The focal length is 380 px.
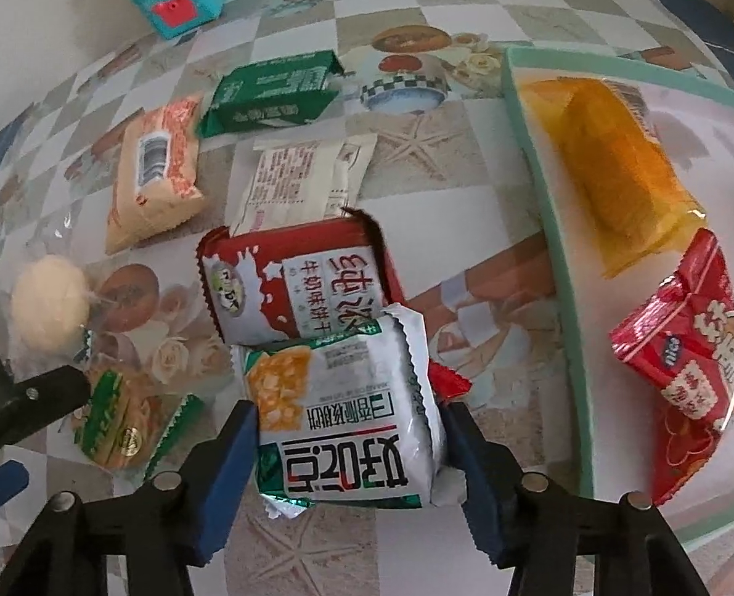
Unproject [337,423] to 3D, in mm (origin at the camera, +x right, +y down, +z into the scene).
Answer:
(-8, 35, 103)

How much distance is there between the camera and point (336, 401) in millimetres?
105

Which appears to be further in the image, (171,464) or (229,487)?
(171,464)

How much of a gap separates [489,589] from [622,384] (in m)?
0.096

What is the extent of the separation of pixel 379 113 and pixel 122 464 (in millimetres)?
217

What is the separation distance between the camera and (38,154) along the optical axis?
0.269m

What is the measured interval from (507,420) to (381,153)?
0.137m

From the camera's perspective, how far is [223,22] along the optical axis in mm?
274

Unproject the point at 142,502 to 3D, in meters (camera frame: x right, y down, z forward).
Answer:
(-0.048, 0.044, 0.062)

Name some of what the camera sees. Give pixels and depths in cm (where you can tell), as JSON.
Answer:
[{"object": "green-rimmed tray", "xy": [543, 194], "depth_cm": 13.7}, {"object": "white-and-green packet", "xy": [340, 422], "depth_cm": 10.2}, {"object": "cream packet", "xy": [303, 182], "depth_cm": 15.9}, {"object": "red crinkled packet", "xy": [691, 354]}, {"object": "bench", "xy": [463, 219], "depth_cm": 16.3}, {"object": "orange-wrapped cake", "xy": [617, 169], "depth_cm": 11.9}]

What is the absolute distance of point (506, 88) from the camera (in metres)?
0.168

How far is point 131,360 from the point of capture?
0.543ft

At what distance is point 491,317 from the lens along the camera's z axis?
14.6cm

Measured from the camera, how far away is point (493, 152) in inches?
6.80

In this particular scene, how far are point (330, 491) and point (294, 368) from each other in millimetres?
39

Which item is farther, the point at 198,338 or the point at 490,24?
the point at 490,24

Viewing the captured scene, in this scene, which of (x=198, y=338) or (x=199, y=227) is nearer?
(x=198, y=338)

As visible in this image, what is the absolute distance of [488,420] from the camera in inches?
5.25
